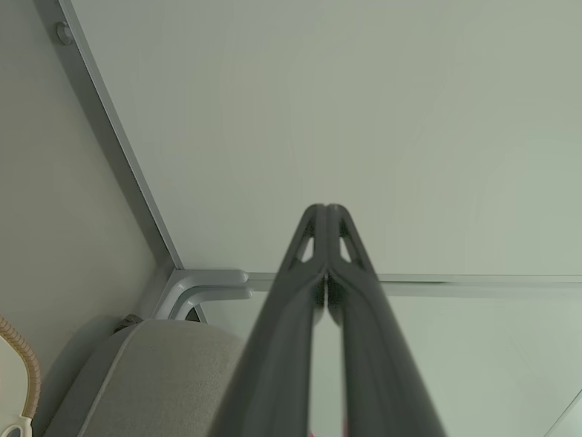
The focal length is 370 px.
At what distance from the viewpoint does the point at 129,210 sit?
32.73 inches

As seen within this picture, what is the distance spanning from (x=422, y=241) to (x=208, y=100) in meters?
0.51

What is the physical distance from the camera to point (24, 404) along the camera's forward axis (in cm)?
42.7

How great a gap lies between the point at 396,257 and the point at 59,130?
692mm

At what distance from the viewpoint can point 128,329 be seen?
0.71 metres

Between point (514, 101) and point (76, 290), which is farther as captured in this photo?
point (76, 290)

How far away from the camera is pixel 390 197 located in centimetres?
69.2

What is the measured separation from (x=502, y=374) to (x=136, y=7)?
120.7cm

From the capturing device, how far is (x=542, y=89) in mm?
512

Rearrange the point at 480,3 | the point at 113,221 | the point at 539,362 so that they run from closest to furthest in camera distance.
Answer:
the point at 480,3
the point at 113,221
the point at 539,362

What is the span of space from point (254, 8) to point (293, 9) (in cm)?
5.8

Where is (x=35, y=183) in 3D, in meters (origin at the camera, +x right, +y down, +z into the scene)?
(-0.406, -0.057, 0.590)

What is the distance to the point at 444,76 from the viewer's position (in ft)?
1.74

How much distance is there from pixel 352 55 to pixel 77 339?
687 millimetres

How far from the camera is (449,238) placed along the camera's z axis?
2.408 ft

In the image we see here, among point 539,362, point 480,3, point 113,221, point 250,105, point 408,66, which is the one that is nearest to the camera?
point 480,3

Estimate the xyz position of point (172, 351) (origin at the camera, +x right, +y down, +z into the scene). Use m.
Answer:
(-0.203, 0.228, 0.653)

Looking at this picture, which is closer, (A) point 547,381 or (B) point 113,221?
(B) point 113,221

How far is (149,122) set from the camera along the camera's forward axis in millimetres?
661

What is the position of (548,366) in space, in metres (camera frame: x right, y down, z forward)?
(0.698, 0.403, 0.945)

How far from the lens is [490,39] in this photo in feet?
1.59

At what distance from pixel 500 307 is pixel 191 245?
0.73 m

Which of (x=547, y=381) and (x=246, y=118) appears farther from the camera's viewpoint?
(x=547, y=381)
